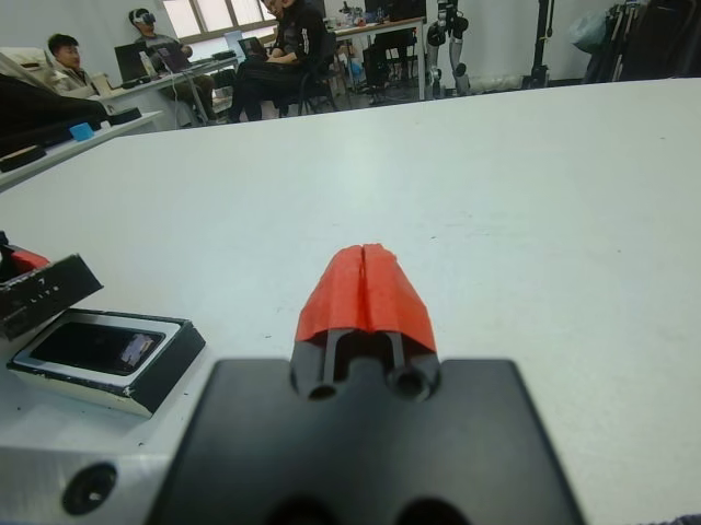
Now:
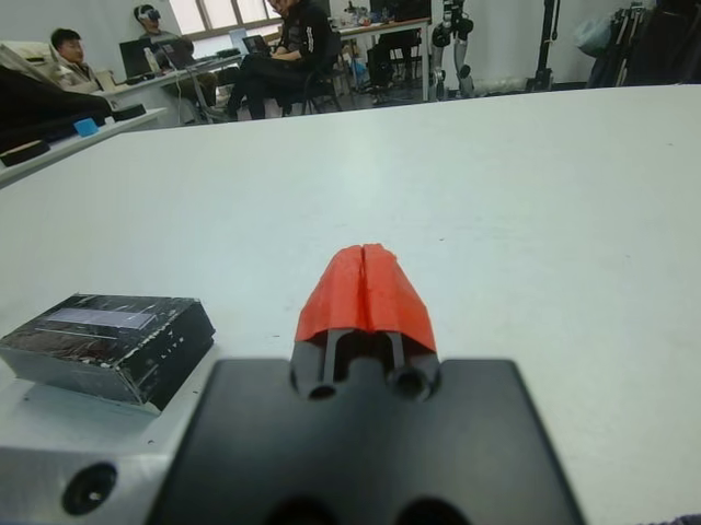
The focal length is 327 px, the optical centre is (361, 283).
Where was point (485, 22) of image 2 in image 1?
[481, 20]
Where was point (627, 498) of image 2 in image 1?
[617, 493]
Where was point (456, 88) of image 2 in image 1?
[452, 86]
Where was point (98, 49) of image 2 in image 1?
[94, 54]
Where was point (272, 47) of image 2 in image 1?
[267, 49]
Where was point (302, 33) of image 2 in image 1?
[298, 34]
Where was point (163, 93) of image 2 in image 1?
[160, 96]
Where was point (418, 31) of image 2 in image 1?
[414, 30]
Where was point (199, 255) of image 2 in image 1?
[193, 257]
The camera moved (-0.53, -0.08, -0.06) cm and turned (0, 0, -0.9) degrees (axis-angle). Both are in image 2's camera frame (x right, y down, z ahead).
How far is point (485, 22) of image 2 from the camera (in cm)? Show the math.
Match in image 1: (481, 20)
Lens distortion: small
Without the rotation = (481, 20) rotated by (0, 0, 0.9) degrees = (485, 22)
Shift in x = 485 - 485 = 0 px, too small to triangulate
Depth by eye ~ 247.7 cm
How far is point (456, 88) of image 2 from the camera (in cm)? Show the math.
Match in image 1: (452, 86)
Lens distortion: small
Without the rotation = (452, 86) rotated by (0, 0, 0.9) degrees = (455, 87)
Shift in x = 455 - 456 = -1 px, too small to triangulate
Depth by eye ~ 269.6 cm
